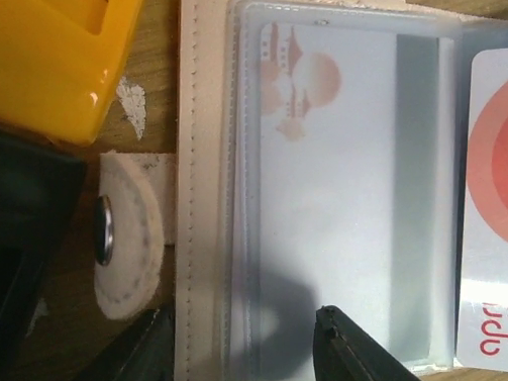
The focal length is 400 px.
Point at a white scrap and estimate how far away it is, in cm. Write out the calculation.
Location: (130, 92)
Edge pixels: (124, 77), (145, 128)
Apparent size = sqrt((145 - 124)**2 + (128 - 77)**2) = 55 px
Real size ~ 1.2 cm
Depth = focal length * real size / apparent size = 400 * 1.2 / 55 = 8.7 cm
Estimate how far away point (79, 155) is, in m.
0.090
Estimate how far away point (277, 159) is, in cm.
10.0
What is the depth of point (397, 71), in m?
0.107
